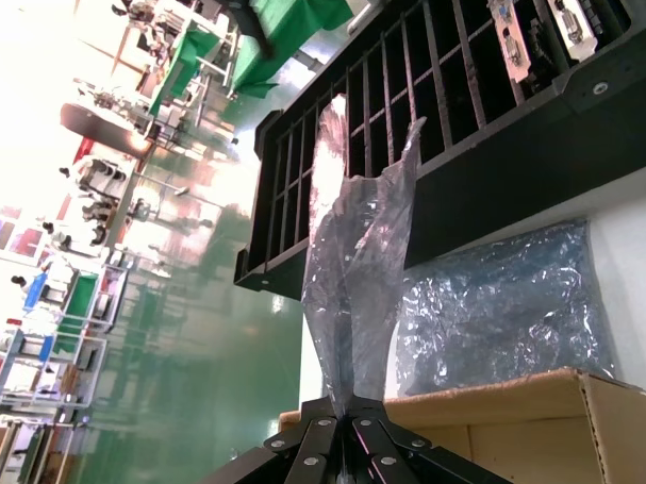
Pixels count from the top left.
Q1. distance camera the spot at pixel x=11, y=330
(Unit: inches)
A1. 220.4 in

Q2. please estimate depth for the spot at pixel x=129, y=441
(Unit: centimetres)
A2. 418.9 cm

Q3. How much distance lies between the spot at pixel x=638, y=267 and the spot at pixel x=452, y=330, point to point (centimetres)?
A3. 19.2 cm

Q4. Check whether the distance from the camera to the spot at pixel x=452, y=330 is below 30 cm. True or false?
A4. False

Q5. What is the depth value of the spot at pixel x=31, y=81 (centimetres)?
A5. 605.4 cm

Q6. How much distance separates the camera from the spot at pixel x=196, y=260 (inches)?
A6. 171.8 in

